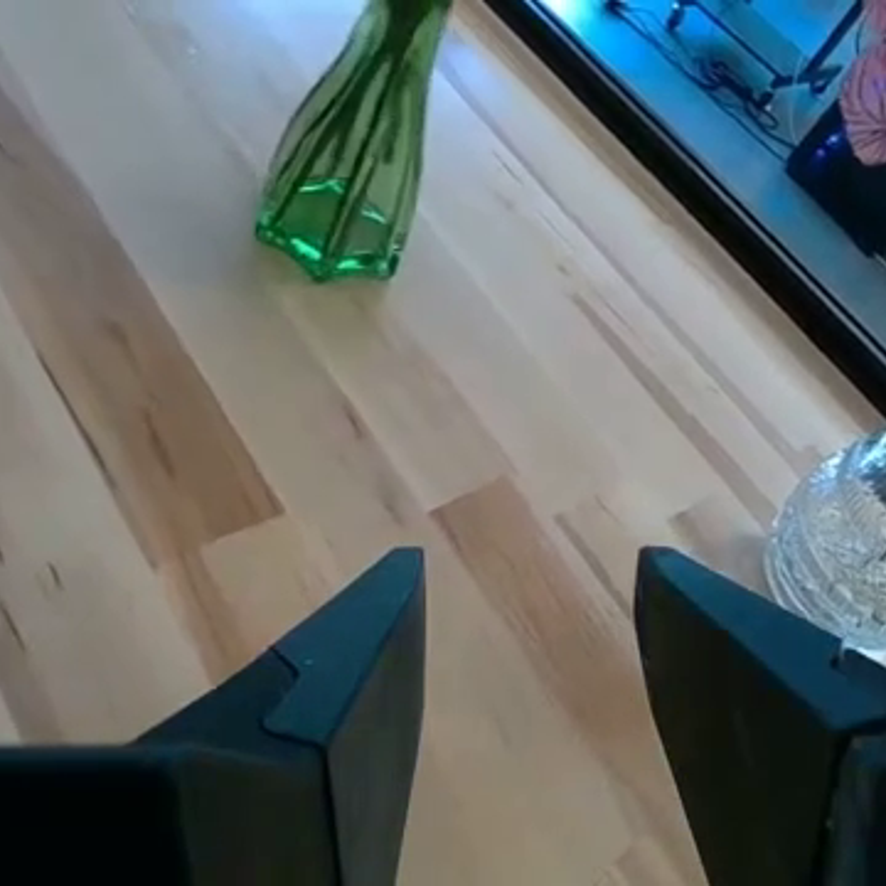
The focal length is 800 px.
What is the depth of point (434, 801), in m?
0.213
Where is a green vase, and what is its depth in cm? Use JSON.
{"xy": [340, 193], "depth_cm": 29.8}
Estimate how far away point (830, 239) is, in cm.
259.6
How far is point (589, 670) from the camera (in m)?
0.256
